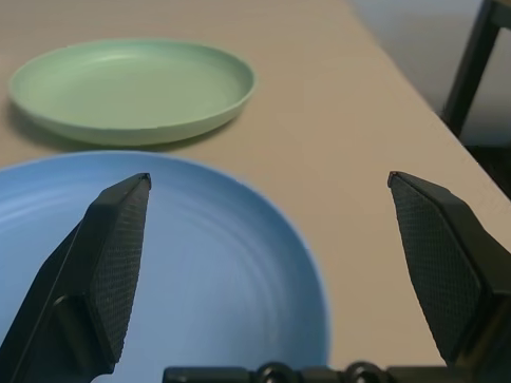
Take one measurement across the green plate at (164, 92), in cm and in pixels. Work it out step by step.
True span ≈ 18.8 cm
Endpoints: (10, 92), (251, 92)
Span in pixels = 251 − 10 = 241 px
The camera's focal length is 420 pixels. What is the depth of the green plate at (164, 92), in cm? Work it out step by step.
Distance from the camera = focal length × true span / span in pixels = 420 × 18.8 / 241 = 32.8 cm
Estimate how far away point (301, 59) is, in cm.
47.3
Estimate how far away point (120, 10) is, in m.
0.608
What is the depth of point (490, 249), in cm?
8.6
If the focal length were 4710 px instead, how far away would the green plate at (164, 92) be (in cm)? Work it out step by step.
Distance from the camera = focal length × true span / span in pixels = 4710 × 18.8 / 241 = 367.4 cm
